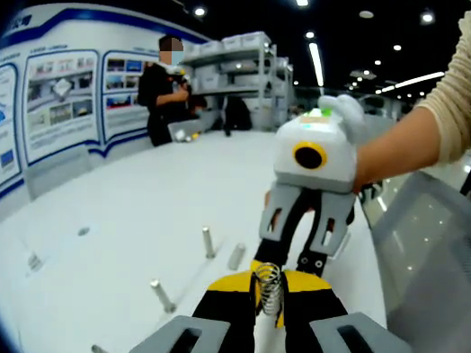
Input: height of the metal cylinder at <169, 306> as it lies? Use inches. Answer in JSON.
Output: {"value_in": 2.2}
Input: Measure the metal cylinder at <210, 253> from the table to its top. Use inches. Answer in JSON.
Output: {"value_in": 2.2}
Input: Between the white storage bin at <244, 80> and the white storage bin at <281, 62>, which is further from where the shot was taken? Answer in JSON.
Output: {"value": "white storage bin at <244, 80>"}
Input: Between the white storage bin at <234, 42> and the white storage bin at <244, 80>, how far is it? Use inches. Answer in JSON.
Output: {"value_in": 67.0}
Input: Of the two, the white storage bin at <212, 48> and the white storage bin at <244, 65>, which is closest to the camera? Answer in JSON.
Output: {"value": "white storage bin at <212, 48>"}
